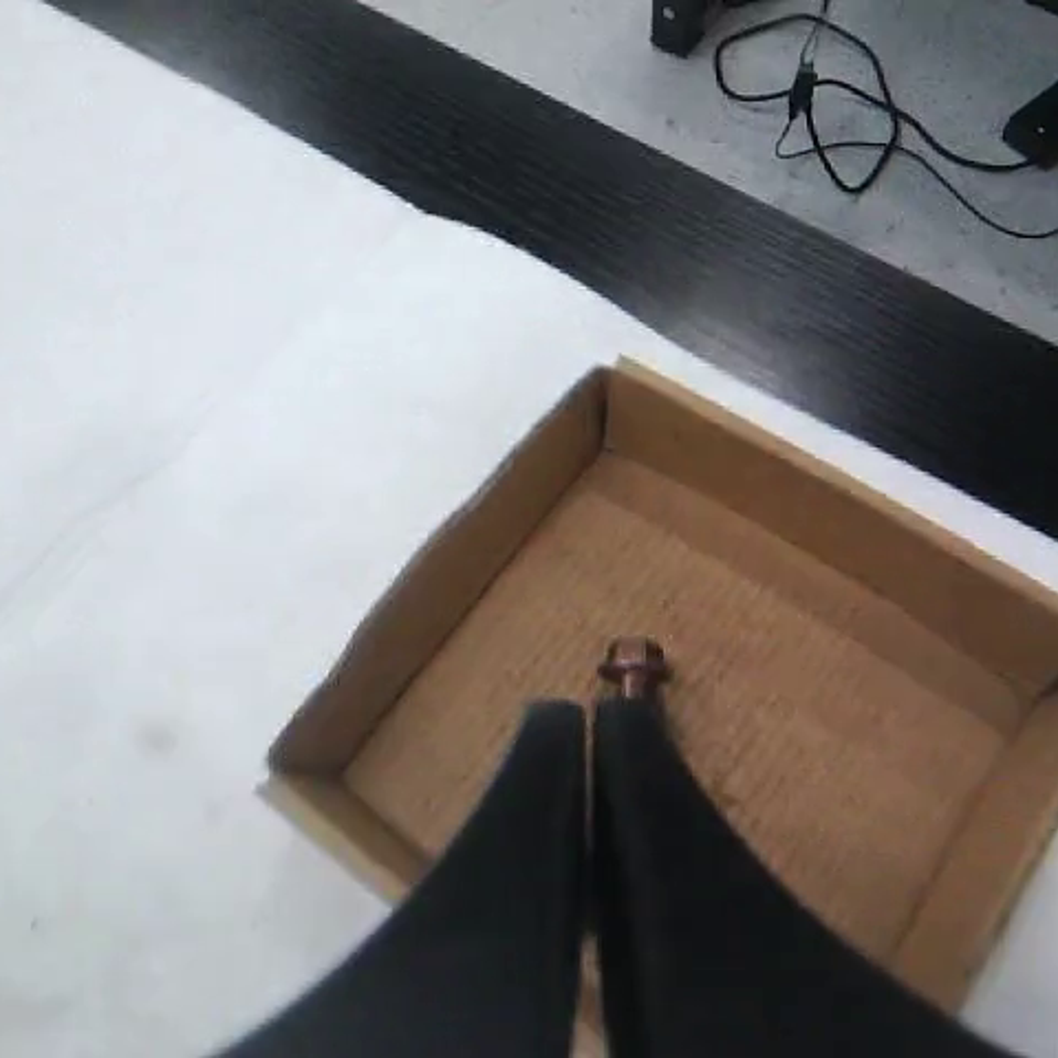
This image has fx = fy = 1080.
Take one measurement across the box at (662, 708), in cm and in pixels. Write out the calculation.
Actual size ≈ 16.7 cm
Edge pixels: (403, 570), (1017, 898)
Size in the image = sqrt((1017 - 403)^2 + (898 - 570)^2) = 696 px
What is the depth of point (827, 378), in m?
0.354
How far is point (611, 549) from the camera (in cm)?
32.4
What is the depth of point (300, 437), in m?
0.344
